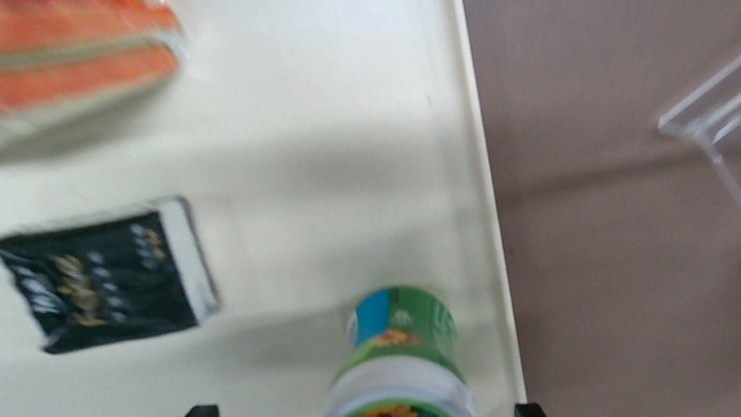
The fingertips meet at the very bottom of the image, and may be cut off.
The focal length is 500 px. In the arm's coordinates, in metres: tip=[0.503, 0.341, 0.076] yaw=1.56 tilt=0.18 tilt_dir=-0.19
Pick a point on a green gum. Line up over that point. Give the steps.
Green gum: pixel (399, 405)
Where the gripper would land: (372, 407)
Error right in the picture ~ 0.008 m
Error up in the picture ~ 0.000 m
Picture right, in the arm's axes = (cos(yaw), sin(yaw)) = (cos(1.56), sin(1.56)) = (0.011, 1.000)
Picture up, in the arm's axes = (-sin(yaw), cos(yaw)) = (-1.000, 0.011)
Move = error right * picture right + error up * picture up = 0.008 * (0.011, 1.000) + 0.000 * (-1.000, 0.011) = (0.000, 0.008) m
Goal = tip + move = (0.503, 0.341) + (0.000, 0.008) = (0.503, 0.349) m
Distance to move = sqrt(0.000**2 + 0.008**2) = 0.008 m
Lined up before moving (within 0.02 m)? 0.008 < 0.02, so yes
